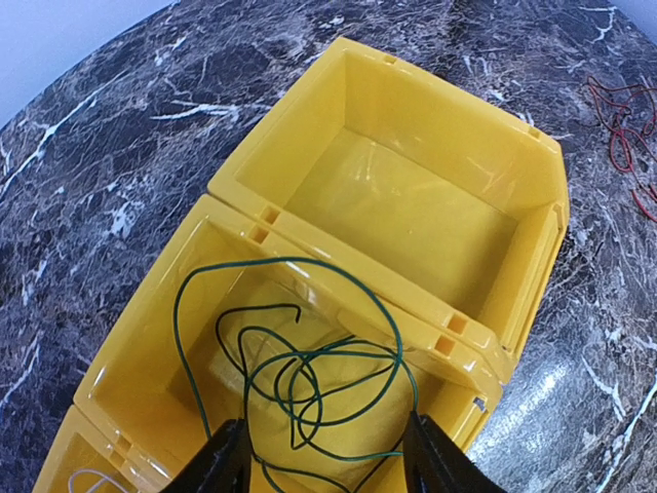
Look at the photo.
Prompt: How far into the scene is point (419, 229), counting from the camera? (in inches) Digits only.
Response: 8.7

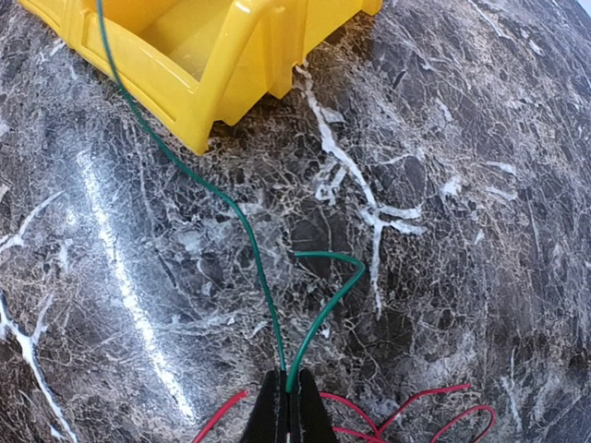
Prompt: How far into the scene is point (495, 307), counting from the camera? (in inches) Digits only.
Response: 5.6

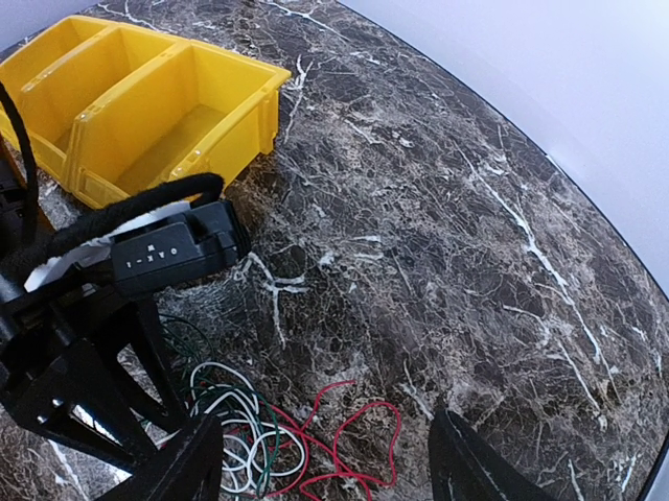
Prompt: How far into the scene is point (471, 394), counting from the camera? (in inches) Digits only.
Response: 9.7

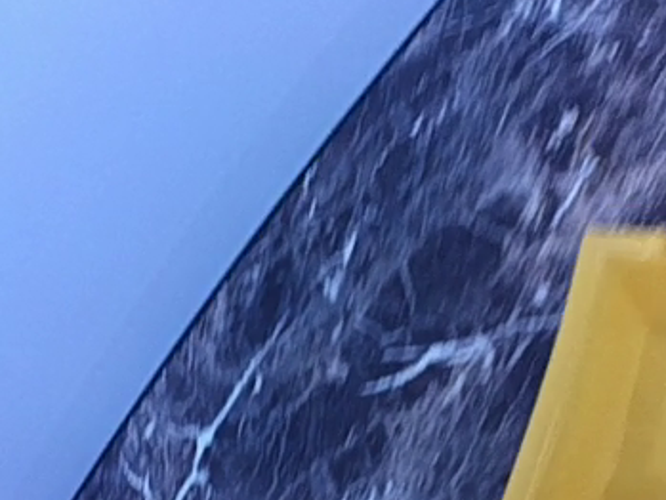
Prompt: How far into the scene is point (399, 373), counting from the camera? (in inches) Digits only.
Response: 13.9

